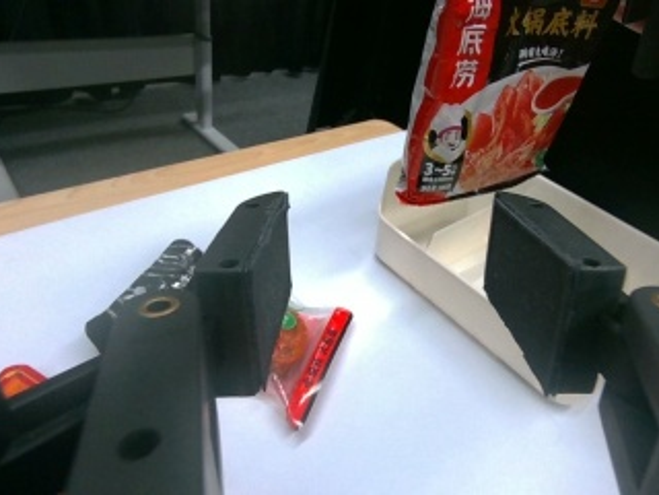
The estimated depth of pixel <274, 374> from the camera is 0.29 m.
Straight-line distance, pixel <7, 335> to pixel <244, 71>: 2.40 m.
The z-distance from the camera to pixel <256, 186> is 0.49 m.
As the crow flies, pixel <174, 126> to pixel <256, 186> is 1.68 m.
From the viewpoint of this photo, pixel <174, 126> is 1.99 m away.
